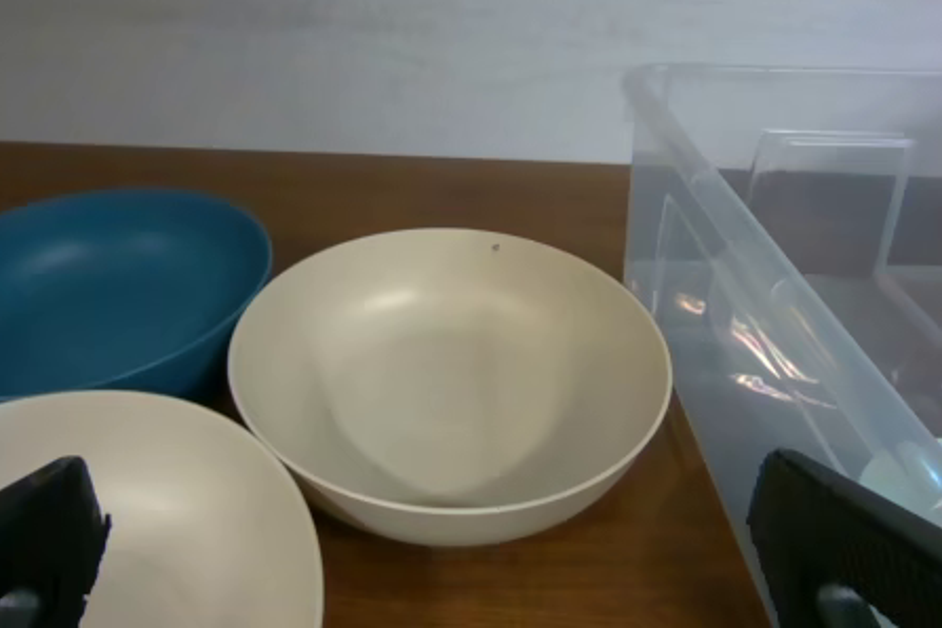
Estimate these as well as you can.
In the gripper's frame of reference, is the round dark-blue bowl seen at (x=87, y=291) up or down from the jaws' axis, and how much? Move the gripper 140mm down.
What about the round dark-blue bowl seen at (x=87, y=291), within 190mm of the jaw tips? no
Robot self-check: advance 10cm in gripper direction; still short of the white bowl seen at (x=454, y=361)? yes
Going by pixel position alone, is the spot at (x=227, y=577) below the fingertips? Yes.
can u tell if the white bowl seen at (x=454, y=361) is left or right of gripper Easy: right.
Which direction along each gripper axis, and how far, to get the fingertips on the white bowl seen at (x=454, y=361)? Move 11mm right, 150mm down and 243mm forward.
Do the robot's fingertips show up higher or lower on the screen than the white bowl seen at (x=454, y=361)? The robot's fingertips are lower in the photo.
